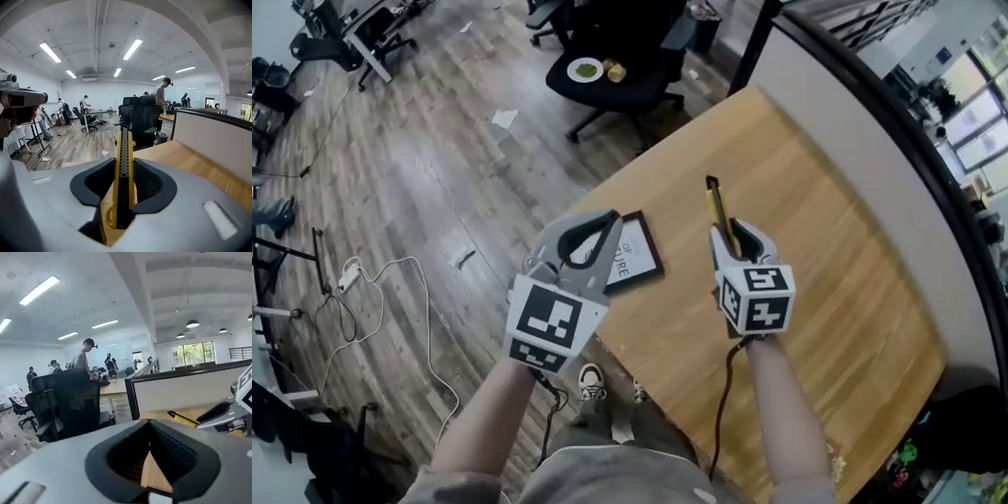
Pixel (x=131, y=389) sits 0.96 meters from the camera.
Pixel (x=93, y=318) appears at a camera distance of 5.37 meters.
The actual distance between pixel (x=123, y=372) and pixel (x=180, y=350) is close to 3.75 meters.
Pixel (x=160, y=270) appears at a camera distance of 2.25 meters.
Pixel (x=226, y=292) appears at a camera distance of 2.74 meters.
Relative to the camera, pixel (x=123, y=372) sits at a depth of 5.73 meters.
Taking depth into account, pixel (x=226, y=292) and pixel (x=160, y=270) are 3.49 meters apart.
